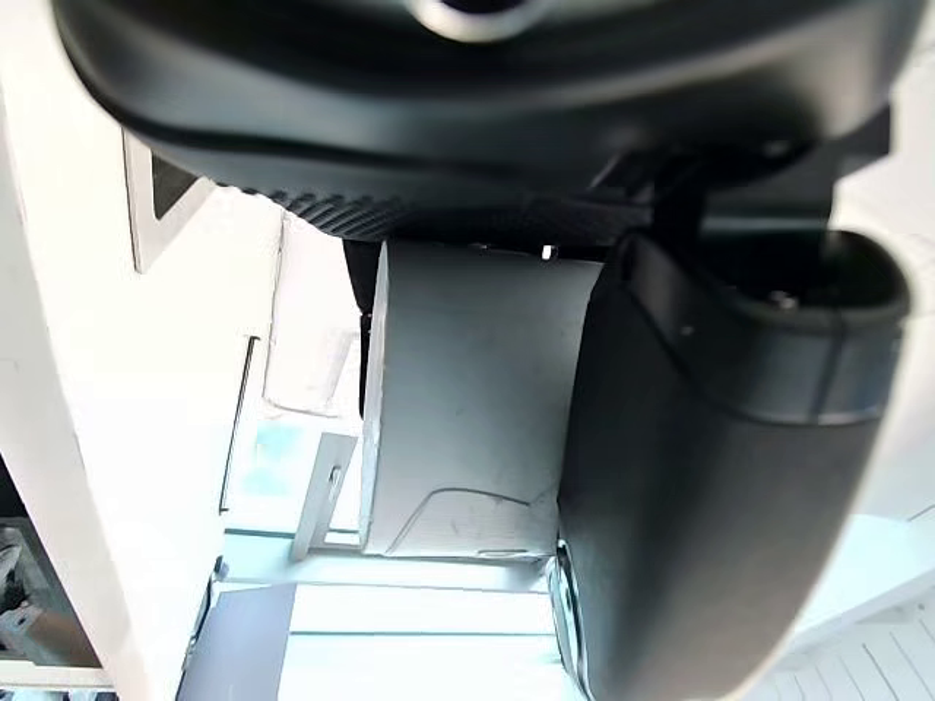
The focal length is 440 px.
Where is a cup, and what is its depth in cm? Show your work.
Pixel: (468, 395)
Edges: (453, 559), (492, 250)
Size in pixels = √((492 - 453)² + (559 - 250)²) = 311 px
True size ≈ 6.1 cm
Distance from the camera = focal length × true size / size in pixels = 440 × 6.1 / 311 = 8.6 cm
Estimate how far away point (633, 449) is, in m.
0.057
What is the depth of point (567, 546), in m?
0.079
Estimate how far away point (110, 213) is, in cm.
20.1
